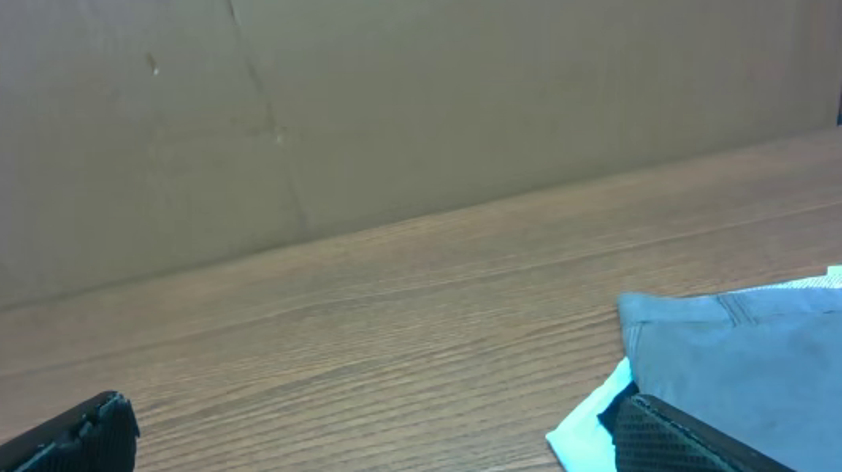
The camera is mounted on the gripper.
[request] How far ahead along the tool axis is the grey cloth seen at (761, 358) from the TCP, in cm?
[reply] 18.2
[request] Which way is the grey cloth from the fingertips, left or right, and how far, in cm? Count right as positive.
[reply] +23.6
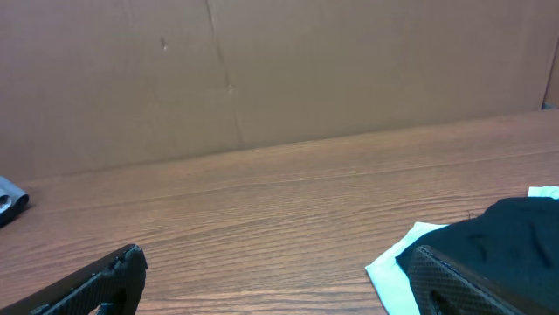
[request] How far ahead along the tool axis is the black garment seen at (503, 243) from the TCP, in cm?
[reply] 16.0
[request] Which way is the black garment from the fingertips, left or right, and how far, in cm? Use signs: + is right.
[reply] +23.7
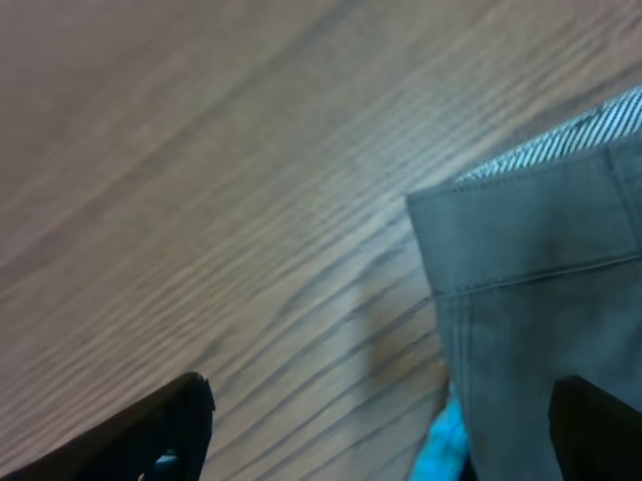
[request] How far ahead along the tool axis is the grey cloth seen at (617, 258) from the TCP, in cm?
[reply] 4.7
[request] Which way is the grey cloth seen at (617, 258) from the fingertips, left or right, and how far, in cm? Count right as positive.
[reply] +7.2
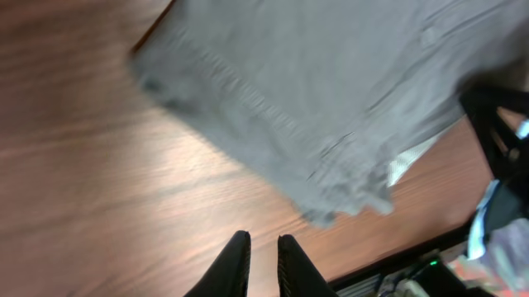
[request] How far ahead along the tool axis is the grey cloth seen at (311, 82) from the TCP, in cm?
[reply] 14.8
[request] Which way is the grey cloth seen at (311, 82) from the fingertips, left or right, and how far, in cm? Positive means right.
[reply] +3.7
